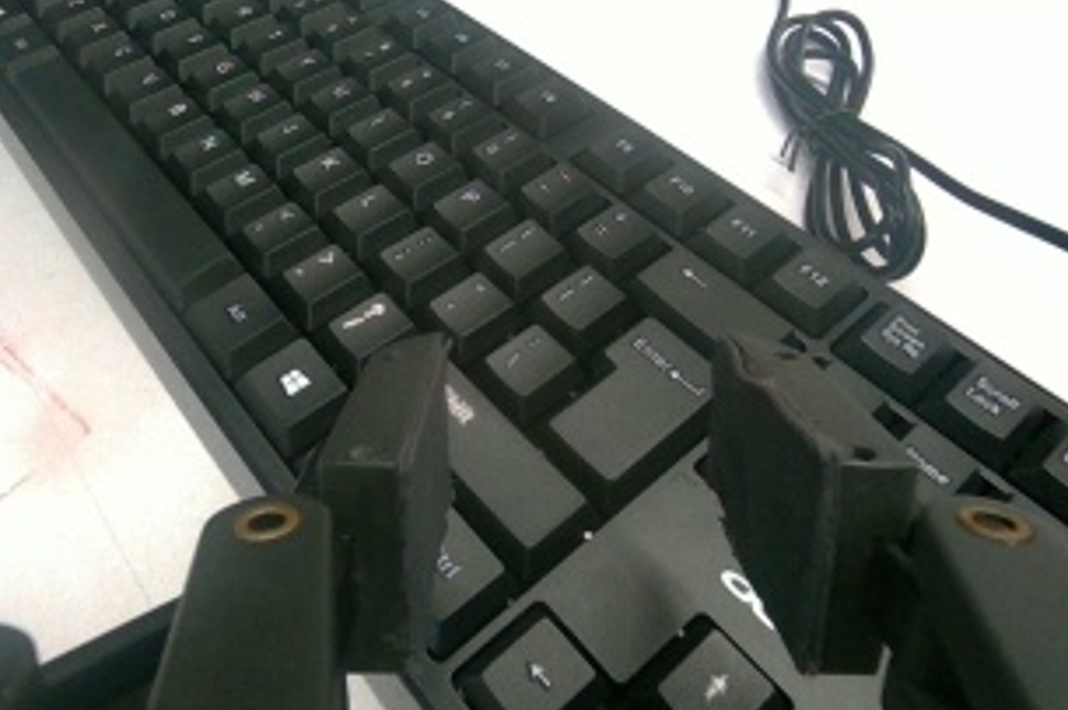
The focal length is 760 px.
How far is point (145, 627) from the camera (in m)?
0.064
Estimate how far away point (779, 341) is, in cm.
15.2
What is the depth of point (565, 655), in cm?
11.8
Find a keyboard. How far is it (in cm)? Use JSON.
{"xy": [341, 180], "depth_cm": 18.4}
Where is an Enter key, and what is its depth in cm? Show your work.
Pixel: (632, 428)
Endpoints: (604, 377), (674, 460)
Size in the image = sqrt((674 - 604)**2 + (460 - 377)**2) = 109 px
True size ~ 2.0 cm
Distance = focal length * true size / size in the image = 760 * 2.0 / 109 = 13.9 cm
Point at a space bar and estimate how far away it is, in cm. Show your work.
Pixel: (183, 257)
Endpoints: (95, 199), (147, 158)
Size in the image = sqrt((147 - 95)**2 + (199 - 158)**2) = 66 px
True size ~ 1.6 cm
Distance = focal length * true size / size in the image = 760 * 1.6 / 66 = 18.4 cm
